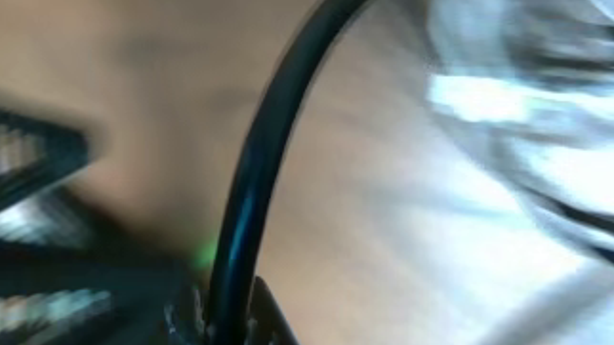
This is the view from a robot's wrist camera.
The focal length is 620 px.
Question: Estimate depth: the surface at [384, 130]. A rough figure will do. Answer in a sentence.
Answer: From where the picture was taken, the surface at [384, 130] is about 29 centimetres away.

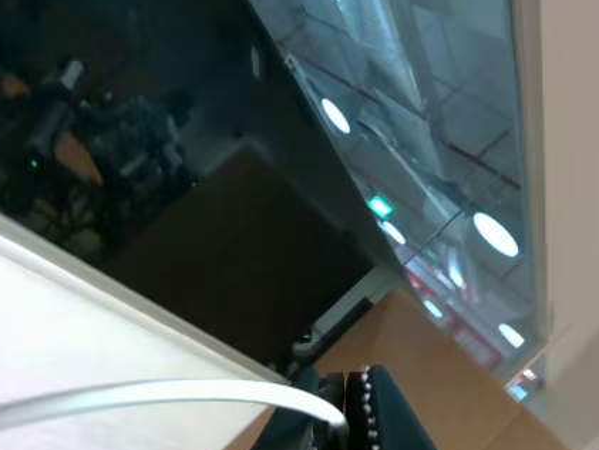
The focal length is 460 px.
Question: Estimate depth: the surface at [434, 405]. A rough figure will do. Answer in a sentence.
Answer: From where the picture was taken, the surface at [434, 405] is about 99 centimetres away.

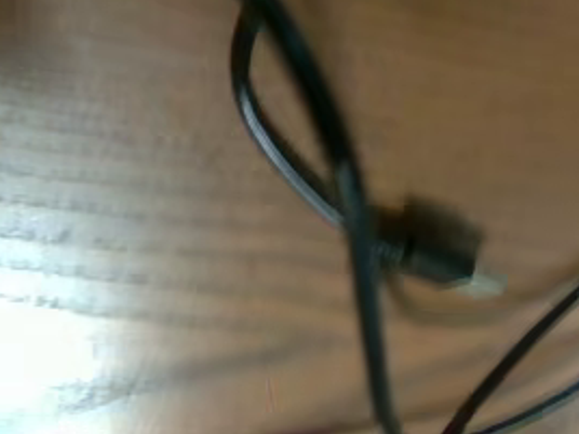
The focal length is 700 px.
Question: Estimate depth: the surface at [29, 165]. A rough figure will do. Answer in a sentence.
Answer: From where the picture was taken, the surface at [29, 165] is about 15 centimetres away.

